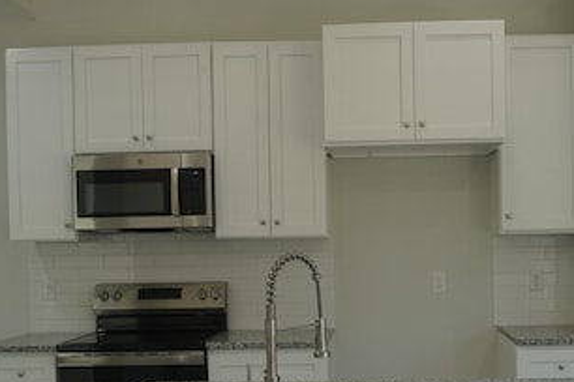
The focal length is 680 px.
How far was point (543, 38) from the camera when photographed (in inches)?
138

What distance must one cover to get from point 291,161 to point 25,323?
184 centimetres

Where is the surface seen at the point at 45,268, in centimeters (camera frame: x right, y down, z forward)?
(-138, 46, 406)

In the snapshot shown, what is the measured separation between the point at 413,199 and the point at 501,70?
89 centimetres

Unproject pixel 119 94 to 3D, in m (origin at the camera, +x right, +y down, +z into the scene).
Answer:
(-0.87, -0.49, 3.76)

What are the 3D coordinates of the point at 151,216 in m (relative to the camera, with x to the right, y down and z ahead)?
(-0.69, 0.14, 3.60)

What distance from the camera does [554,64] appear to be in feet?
11.5

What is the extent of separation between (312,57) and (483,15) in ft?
3.34

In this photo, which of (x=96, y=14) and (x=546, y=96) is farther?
(x=96, y=14)

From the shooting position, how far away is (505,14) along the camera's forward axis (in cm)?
384

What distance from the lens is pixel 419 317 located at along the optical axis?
3846 mm

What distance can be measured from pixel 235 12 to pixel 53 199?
143 centimetres

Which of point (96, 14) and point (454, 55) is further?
point (96, 14)

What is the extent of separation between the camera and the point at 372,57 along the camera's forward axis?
3.47 metres

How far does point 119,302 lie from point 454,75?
2.21 meters

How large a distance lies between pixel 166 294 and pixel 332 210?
3.49 ft

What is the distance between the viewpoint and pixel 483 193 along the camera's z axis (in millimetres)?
3820

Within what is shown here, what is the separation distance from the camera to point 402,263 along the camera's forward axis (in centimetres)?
388

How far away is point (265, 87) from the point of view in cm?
367

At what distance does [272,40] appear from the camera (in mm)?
3960

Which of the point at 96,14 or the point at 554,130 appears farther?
the point at 96,14
